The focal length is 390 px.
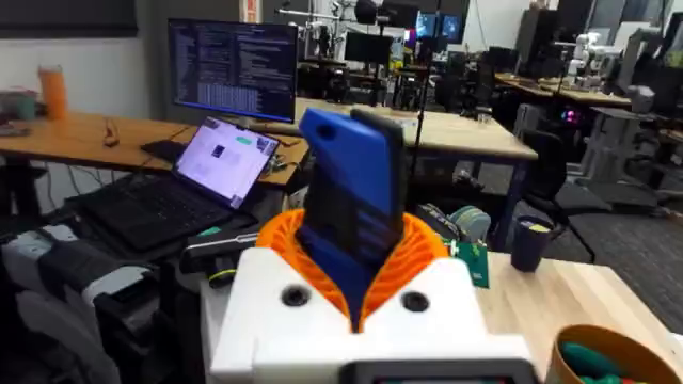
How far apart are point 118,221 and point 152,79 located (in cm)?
310.8

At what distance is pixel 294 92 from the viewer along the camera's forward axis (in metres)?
1.534

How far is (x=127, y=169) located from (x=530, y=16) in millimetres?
5192

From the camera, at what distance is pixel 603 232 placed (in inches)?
113.57

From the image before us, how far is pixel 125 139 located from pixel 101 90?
5.084 ft

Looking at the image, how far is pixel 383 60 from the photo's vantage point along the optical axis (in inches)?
166.89

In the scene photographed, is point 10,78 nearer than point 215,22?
No

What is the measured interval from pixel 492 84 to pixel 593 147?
1.359m

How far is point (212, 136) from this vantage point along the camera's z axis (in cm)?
110.3

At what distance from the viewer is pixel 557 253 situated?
2.524 metres

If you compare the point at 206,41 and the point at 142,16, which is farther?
the point at 142,16

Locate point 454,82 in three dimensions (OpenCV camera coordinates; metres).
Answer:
(1.293, -1.248, 4.681)

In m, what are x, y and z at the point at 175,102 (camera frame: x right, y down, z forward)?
(-0.787, -0.387, 1.801)

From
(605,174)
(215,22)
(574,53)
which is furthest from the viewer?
(574,53)

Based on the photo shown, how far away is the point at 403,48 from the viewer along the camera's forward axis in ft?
15.948

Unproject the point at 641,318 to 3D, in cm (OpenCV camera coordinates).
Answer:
(51.9, 23.2, 68.4)

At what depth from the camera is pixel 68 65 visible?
8.634 ft

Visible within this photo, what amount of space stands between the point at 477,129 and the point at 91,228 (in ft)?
7.857

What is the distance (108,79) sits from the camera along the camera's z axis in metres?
2.992

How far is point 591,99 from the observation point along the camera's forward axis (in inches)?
148.94

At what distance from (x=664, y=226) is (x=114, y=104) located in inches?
174.51

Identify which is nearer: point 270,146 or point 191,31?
point 270,146

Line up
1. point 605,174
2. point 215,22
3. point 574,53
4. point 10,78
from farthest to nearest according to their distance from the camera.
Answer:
point 574,53
point 605,174
point 10,78
point 215,22
